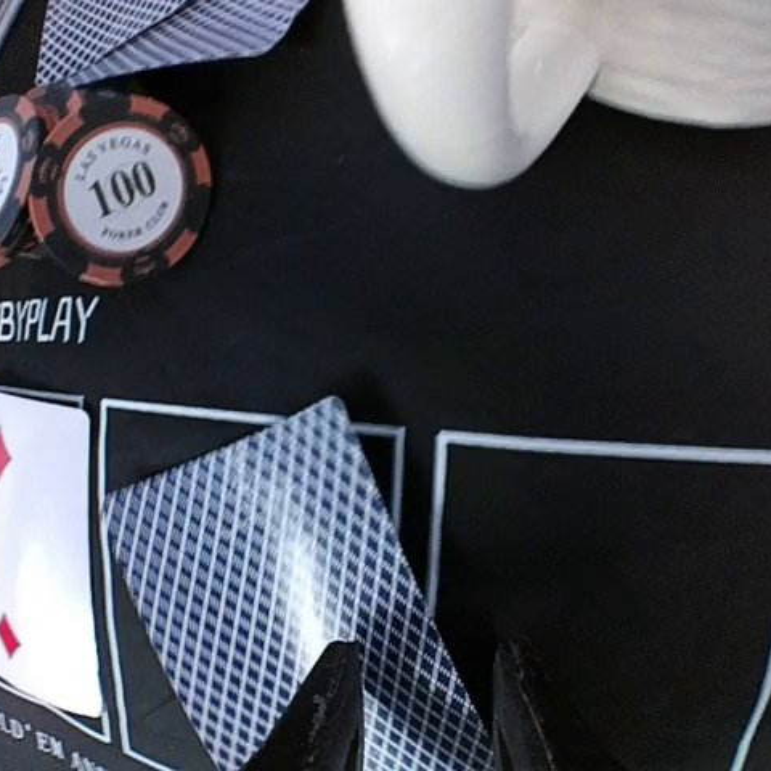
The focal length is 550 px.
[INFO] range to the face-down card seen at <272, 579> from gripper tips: 3 centimetres
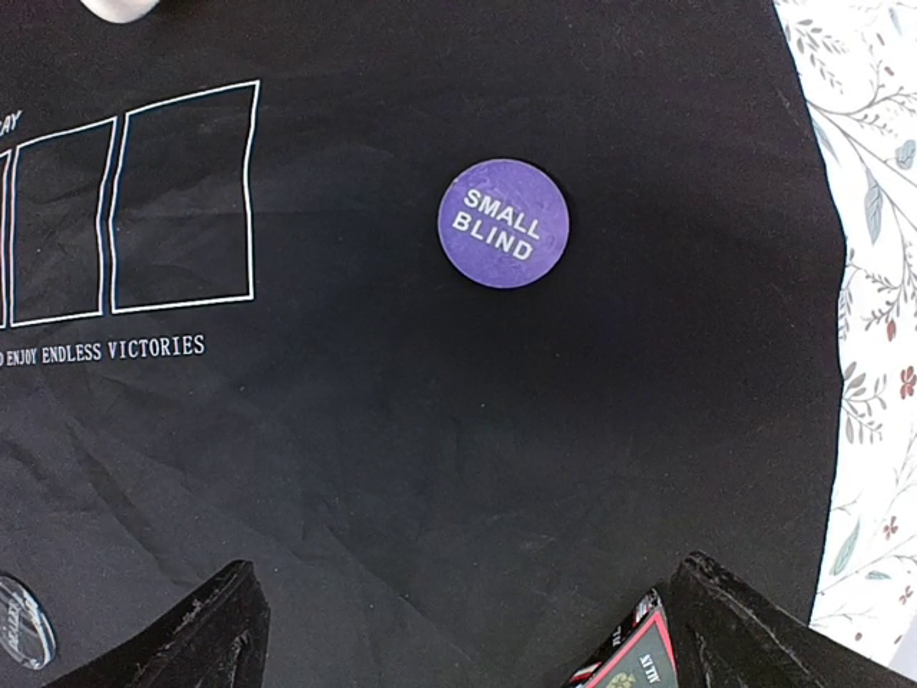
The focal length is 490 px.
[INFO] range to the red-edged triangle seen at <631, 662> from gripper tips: 13 centimetres
